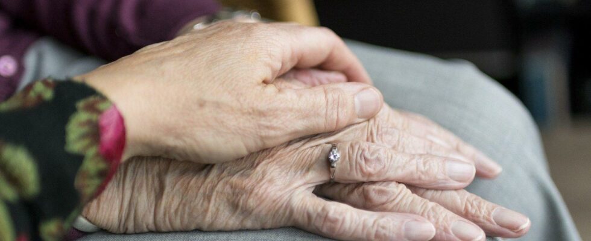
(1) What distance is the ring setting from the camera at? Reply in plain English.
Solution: The camera is separated from the ring setting by 38.3 centimetres.
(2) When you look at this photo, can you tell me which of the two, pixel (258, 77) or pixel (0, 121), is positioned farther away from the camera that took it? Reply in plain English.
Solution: Given pixel (258, 77) and pixel (0, 121), the farther one from the lens is pixel (258, 77).
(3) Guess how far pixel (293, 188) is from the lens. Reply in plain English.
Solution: The depth of pixel (293, 188) is 37.9 centimetres.
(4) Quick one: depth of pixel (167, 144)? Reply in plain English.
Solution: Pixel (167, 144) sits 36.4 centimetres from the camera.
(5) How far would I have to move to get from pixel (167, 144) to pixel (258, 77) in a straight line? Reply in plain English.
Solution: The Euclidean distance from pixel (167, 144) to pixel (258, 77) measures 4.9 centimetres.
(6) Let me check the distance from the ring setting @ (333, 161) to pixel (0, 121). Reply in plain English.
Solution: Measured point to point, the ring setting @ (333, 161) and pixel (0, 121) are 14.1 centimetres apart.
